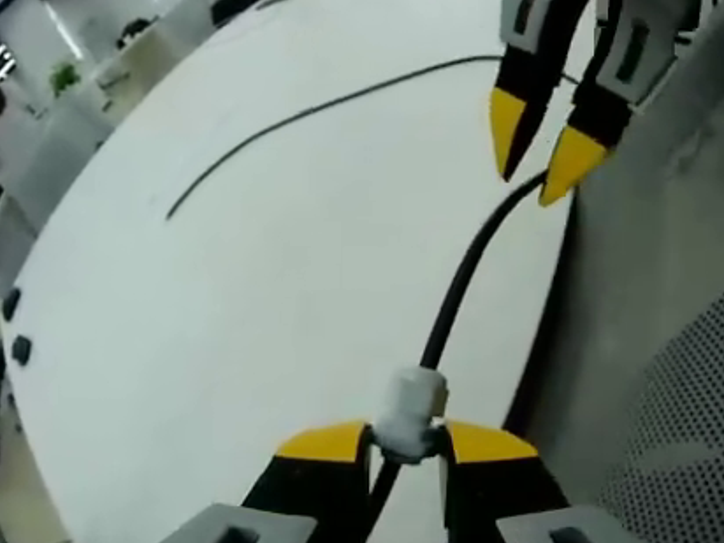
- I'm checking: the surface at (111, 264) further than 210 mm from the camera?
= yep
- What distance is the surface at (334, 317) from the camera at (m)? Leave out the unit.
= 0.318
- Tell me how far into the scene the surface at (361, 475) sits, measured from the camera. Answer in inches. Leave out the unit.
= 3.2
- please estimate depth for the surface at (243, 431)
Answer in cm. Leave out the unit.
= 29.3
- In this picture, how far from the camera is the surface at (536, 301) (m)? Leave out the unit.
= 0.263
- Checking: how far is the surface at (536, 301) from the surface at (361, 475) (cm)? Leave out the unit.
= 22.7
